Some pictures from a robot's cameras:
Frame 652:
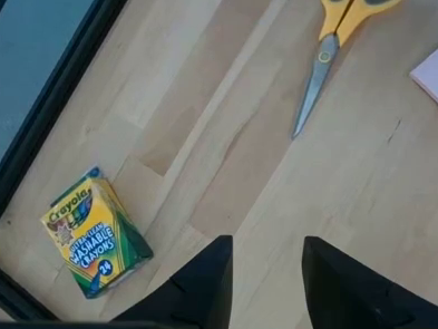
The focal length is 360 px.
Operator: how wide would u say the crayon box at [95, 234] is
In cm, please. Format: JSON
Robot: {"result_cm": 7.5}
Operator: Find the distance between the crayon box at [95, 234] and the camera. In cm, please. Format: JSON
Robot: {"result_cm": 34.9}
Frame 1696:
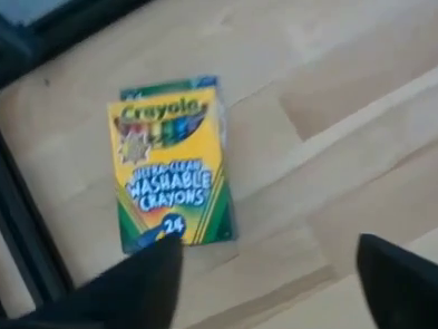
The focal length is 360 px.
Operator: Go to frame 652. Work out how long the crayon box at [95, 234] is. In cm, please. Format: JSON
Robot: {"result_cm": 10.7}
